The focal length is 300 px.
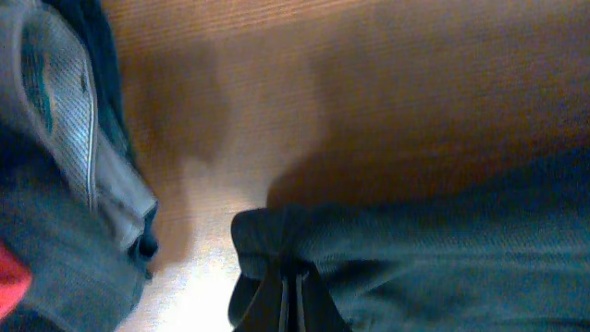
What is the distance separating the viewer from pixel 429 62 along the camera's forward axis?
15.9cm

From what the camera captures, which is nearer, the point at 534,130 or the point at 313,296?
the point at 313,296

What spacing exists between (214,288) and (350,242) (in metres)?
0.112

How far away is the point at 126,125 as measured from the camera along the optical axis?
0.179 m

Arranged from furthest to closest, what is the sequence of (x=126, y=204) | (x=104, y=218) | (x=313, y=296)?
(x=126, y=204), (x=104, y=218), (x=313, y=296)

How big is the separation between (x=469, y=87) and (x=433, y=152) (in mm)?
39

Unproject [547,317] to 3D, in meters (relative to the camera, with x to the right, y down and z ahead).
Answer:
(0.156, 0.093, 0.182)

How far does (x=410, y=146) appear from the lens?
17.2 cm

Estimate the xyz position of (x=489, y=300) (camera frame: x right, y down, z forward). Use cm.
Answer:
(12.0, 8.3, 18.3)

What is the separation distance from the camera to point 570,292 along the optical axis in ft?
0.571

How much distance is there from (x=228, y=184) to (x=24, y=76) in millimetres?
106

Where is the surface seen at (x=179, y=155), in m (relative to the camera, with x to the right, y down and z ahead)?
(-0.070, -0.006, 0.184)

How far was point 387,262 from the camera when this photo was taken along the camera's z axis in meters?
0.174

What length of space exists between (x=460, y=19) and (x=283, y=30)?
91 millimetres

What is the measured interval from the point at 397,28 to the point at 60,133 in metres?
0.170

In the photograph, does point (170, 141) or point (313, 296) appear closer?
point (313, 296)

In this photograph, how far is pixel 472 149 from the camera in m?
0.169

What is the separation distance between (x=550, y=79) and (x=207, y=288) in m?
0.242

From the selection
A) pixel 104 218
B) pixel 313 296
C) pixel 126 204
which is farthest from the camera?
pixel 126 204

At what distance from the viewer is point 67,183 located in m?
0.127

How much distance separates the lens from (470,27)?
0.153 metres

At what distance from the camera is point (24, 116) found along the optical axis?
0.123 m
